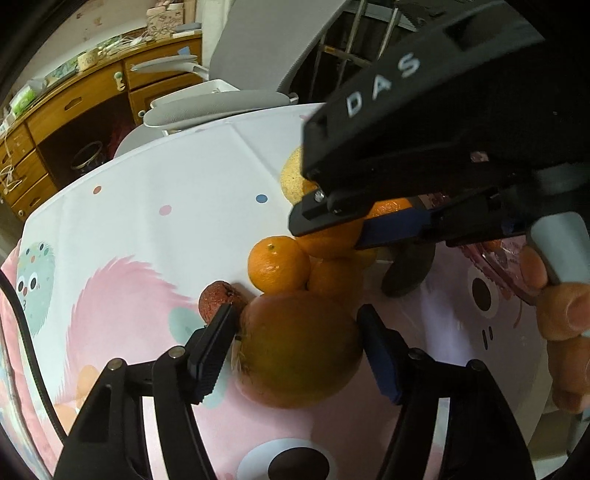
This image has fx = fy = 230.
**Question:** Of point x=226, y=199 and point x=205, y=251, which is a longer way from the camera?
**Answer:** Point x=226, y=199.

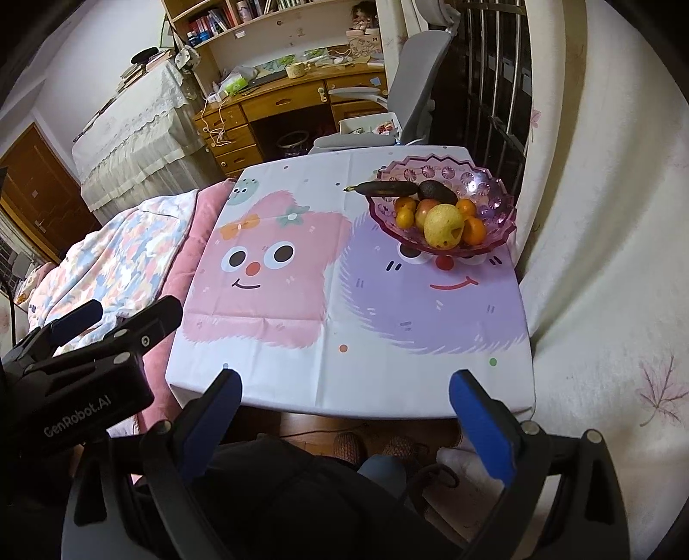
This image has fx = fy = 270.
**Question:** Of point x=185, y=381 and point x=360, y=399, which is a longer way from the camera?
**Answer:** Point x=185, y=381.

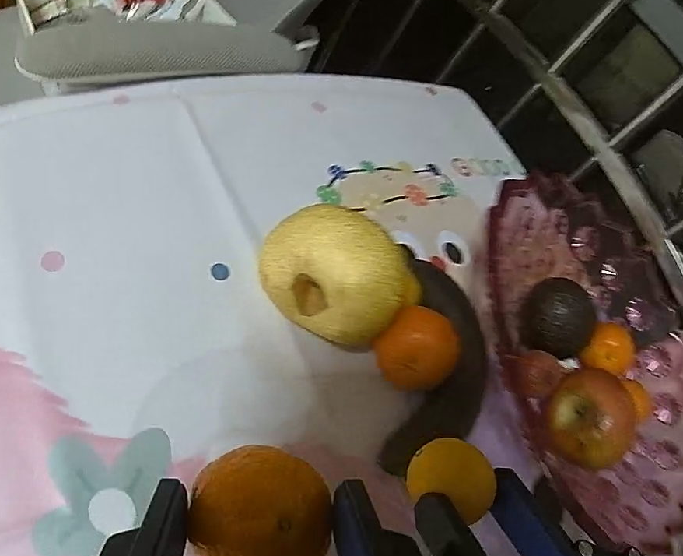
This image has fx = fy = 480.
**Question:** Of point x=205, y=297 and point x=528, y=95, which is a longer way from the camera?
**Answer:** Point x=528, y=95.

